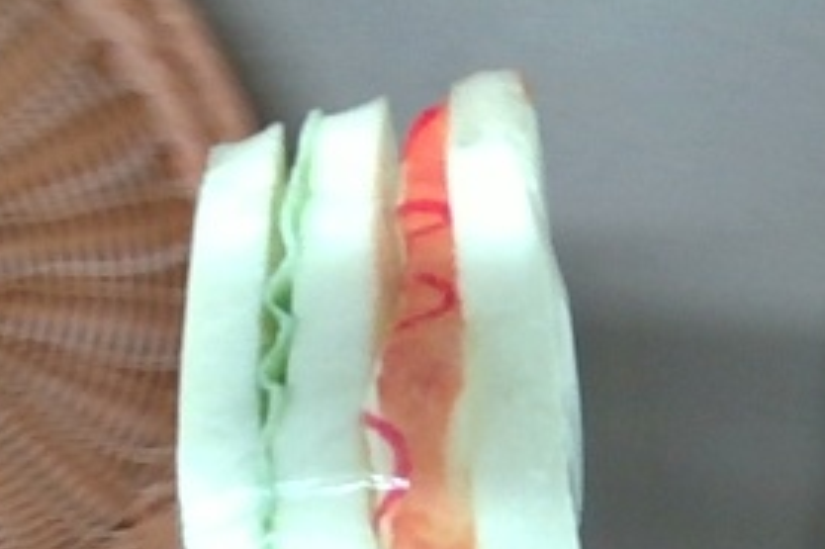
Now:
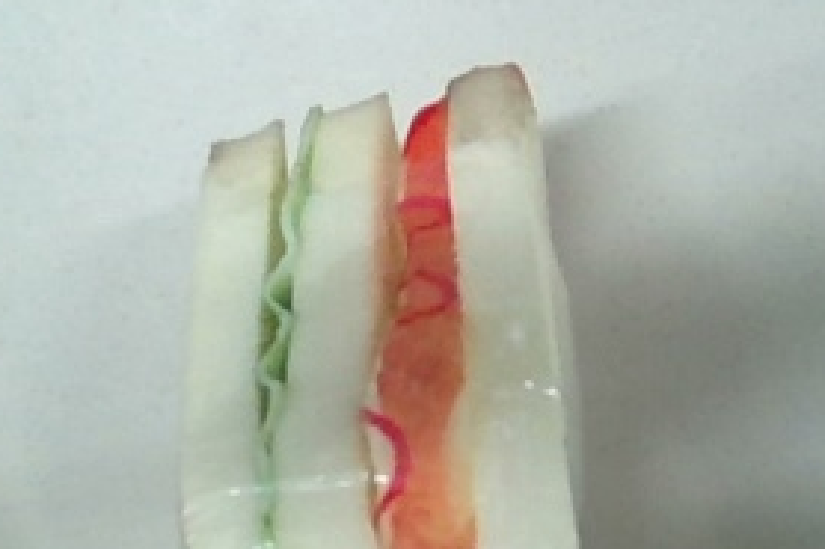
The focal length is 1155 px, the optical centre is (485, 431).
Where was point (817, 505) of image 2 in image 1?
out of view
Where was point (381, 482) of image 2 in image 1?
moved
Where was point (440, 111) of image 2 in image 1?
moved
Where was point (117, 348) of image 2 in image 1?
out of view
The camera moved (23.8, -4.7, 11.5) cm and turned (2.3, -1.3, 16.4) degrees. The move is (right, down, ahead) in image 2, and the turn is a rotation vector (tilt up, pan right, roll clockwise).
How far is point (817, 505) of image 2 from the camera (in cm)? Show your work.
Same point in image 1: out of view, so can't triangulate
Depth by eye ≈ 22.5 cm
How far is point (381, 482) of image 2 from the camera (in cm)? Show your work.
Same point in image 1: it moved, so can't triangulate
Depth by eye ≈ 13.9 cm
